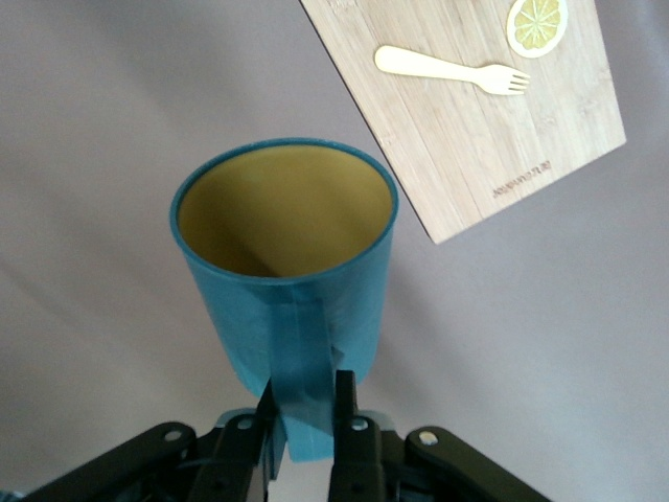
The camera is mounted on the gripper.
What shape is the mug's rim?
The mug's rim is round.
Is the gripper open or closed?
Partly open, around the mug's handle.
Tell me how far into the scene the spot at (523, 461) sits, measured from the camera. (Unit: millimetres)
722 mm.
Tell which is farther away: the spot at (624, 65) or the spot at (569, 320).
The spot at (569, 320).
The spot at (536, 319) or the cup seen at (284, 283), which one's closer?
The cup seen at (284, 283).
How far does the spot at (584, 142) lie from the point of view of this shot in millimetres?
447 mm.
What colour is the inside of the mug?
The inside of the mug is yellow.
